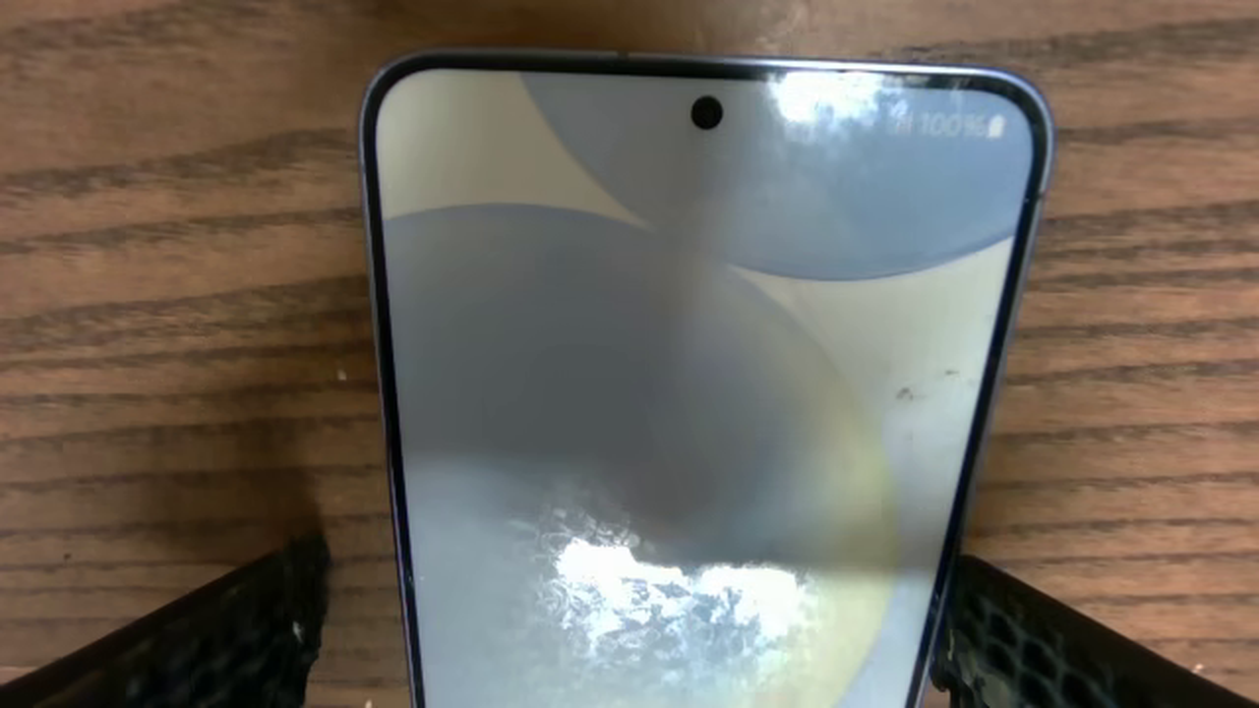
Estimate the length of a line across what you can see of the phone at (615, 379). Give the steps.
Real span ≈ 7.5 cm
Edges: (380, 379), (998, 379)
Span in pixels = 998 - 380 = 618 px
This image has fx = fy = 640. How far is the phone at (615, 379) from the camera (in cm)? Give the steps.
Distance from the camera = focal length · real span / span in pixels = 640 · 7.5 / 618 = 7.8 cm
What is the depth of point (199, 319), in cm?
8.3
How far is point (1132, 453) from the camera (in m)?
0.090
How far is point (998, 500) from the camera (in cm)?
9.2
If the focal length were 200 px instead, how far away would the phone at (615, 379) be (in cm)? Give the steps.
Distance from the camera = focal length · real span / span in pixels = 200 · 7.5 / 618 = 2.4 cm
